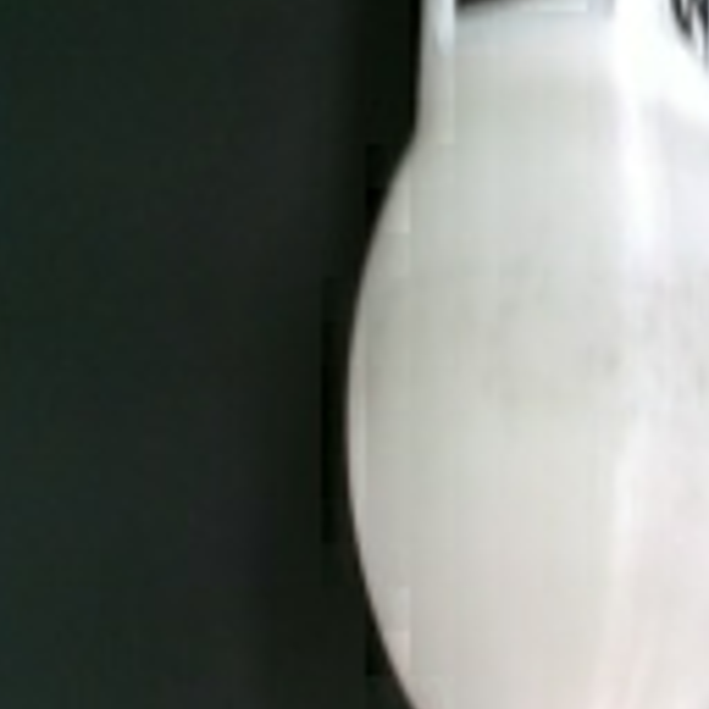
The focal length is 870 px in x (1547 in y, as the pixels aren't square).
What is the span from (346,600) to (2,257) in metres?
0.069

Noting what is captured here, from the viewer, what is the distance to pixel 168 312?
0.160 m

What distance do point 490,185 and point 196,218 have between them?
71 mm

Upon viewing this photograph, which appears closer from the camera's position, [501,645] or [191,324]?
[501,645]

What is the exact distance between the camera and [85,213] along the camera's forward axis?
0.531 ft

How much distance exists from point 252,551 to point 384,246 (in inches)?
2.09

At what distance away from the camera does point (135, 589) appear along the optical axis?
0.157 metres

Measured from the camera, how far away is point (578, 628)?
0.097 meters

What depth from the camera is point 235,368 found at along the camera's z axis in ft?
0.520

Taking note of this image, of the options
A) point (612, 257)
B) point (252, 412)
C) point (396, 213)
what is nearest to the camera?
point (612, 257)

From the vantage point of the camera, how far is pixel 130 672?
156 millimetres

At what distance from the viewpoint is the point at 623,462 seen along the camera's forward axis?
0.307 feet

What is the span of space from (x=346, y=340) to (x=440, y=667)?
0.056m

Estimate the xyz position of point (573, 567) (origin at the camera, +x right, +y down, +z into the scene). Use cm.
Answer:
(2.5, 1.4, 9.6)

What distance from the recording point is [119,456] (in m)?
0.159

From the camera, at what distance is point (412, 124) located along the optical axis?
0.519ft

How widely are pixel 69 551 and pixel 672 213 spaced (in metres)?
0.108

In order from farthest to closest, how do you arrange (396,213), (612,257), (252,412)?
(252,412) > (396,213) > (612,257)

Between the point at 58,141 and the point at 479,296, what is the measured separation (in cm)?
9.3

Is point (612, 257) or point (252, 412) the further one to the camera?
point (252, 412)

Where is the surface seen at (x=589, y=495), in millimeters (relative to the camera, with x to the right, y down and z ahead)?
(26, 9, 95)

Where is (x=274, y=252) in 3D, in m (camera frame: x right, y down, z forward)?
(-0.014, -0.010, 0.159)
